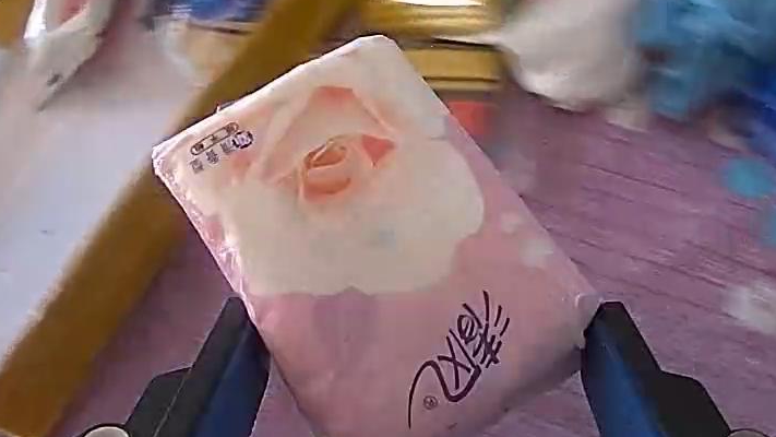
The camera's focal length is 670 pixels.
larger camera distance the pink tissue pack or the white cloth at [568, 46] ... the white cloth
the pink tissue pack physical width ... 48 mm
